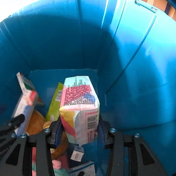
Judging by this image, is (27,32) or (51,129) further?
(27,32)

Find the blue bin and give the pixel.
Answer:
[142, 76]

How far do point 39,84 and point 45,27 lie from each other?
0.720ft

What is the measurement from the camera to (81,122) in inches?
3.37

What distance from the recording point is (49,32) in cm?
17.8

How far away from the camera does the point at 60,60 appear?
285 millimetres

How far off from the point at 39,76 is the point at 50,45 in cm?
15.1

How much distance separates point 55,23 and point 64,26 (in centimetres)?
2.8

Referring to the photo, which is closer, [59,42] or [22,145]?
[22,145]

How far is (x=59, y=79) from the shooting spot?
1.019ft

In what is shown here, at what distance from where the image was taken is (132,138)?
6.4 cm

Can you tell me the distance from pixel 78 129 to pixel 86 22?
0.751ft

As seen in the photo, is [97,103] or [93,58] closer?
[97,103]

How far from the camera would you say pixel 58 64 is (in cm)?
30.0

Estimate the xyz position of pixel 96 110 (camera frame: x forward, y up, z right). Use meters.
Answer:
(0.082, -0.023, 0.009)

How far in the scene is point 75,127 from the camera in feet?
0.28

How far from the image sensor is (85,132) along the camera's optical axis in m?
0.09

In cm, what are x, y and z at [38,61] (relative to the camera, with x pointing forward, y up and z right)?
(27.6, 10.6, -19.4)

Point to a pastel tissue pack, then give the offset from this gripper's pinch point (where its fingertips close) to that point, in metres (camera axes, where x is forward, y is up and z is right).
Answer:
(80, 108), offset (-0.048, 0.021, 0.002)
